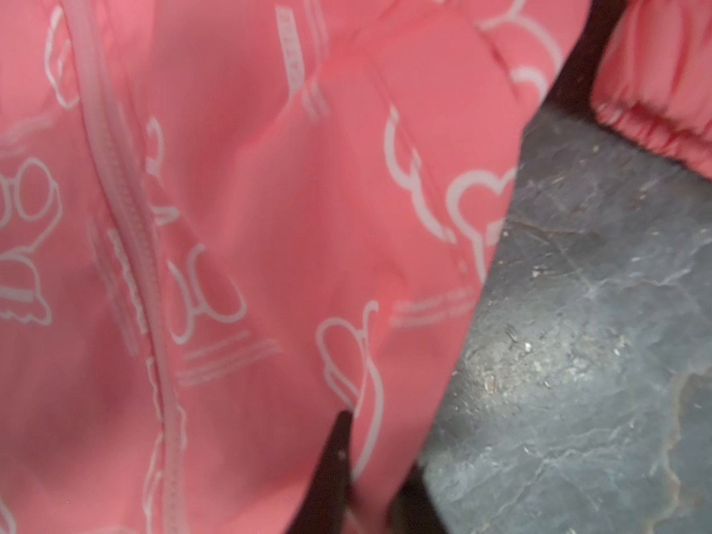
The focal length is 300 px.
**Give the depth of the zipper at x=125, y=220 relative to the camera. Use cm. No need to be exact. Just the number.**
12

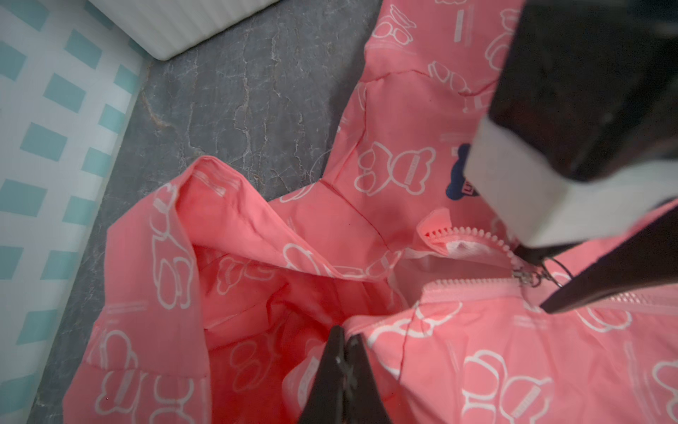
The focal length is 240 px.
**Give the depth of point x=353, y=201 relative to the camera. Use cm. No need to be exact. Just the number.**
21

